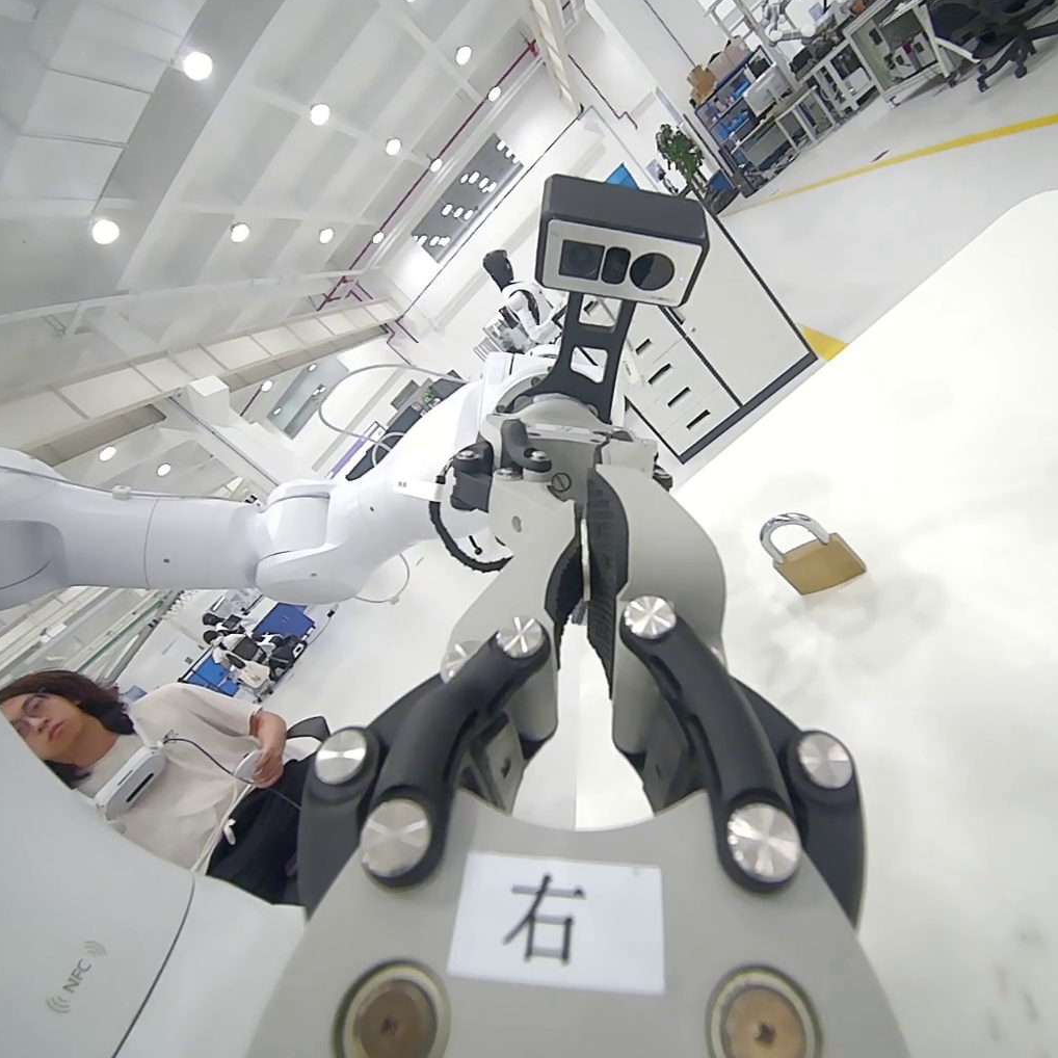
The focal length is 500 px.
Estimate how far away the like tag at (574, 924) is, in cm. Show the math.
Physical size ≈ 2.2 cm
Edges: (456, 914), (663, 932)
Size in the image = √((663 − 456)² + (932 − 914)²) = 208 px
Distance from the camera = focal length × physical size / size in the image = 500 × 2.2 / 208 = 5.3 cm
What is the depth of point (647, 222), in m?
0.195
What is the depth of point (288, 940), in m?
0.333
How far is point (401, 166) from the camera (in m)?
5.485
